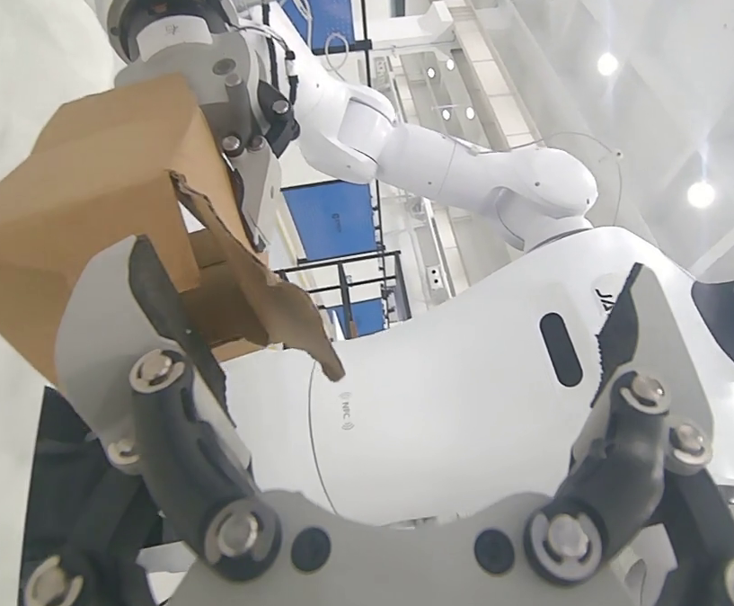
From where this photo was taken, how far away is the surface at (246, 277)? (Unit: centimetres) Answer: About 13.2 centimetres.
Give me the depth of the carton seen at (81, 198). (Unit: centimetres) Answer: About 13.1 centimetres.
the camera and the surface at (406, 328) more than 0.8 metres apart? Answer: No.
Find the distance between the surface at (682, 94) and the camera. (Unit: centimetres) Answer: About 369.5 centimetres.
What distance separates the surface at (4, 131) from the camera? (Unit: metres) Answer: About 0.351 metres.
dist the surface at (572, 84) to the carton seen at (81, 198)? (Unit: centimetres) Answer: About 603.6 centimetres.
